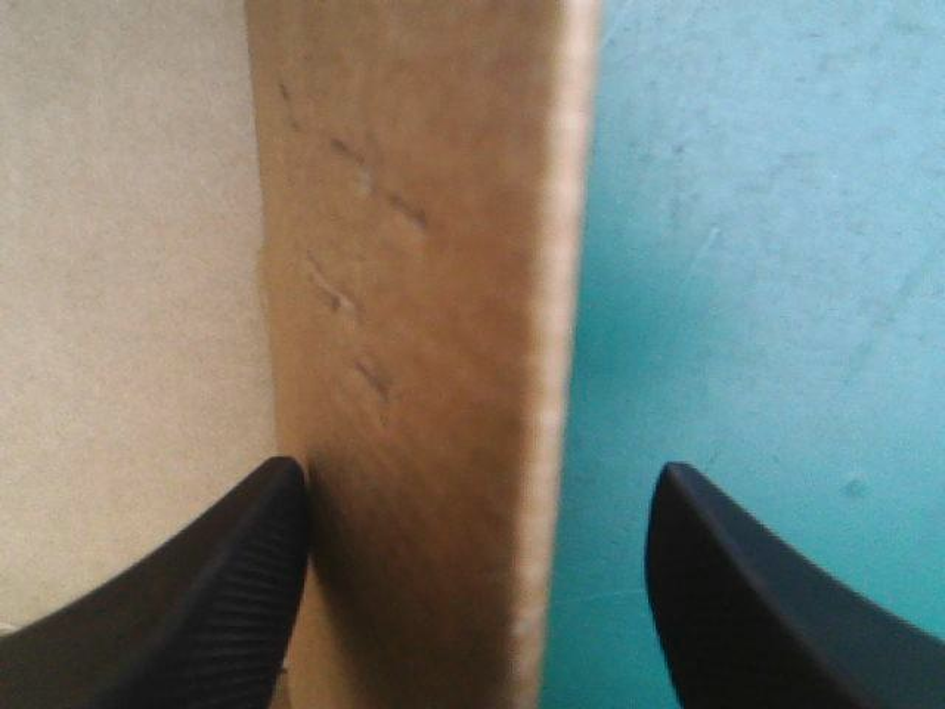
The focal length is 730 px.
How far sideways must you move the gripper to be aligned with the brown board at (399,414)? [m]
To line the gripper up with the brown board at (399,414), it needs to move 0.011 meters left.

